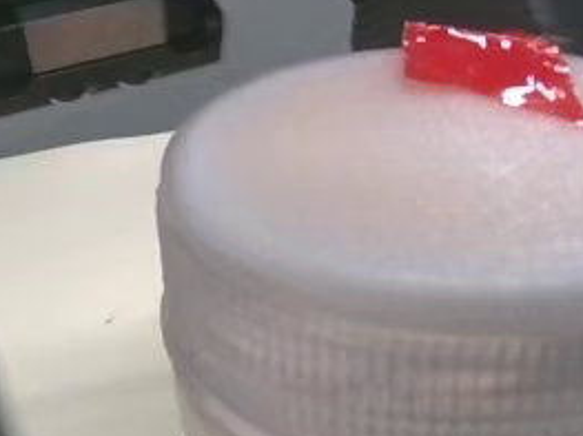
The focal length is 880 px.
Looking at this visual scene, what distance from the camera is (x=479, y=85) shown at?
2.44 inches

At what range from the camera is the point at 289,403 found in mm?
51

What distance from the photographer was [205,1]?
0.13 meters

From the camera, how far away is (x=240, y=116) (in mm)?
63

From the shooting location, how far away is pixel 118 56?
132 millimetres

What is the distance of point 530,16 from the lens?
0.283 feet

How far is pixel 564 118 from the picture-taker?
0.196 ft

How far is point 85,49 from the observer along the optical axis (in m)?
0.13

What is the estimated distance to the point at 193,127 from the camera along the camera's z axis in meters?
0.06

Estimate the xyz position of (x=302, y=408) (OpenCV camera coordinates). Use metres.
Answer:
(0.001, 0.011, 0.050)

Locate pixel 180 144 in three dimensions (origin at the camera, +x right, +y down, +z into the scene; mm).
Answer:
(-7, -5, 61)
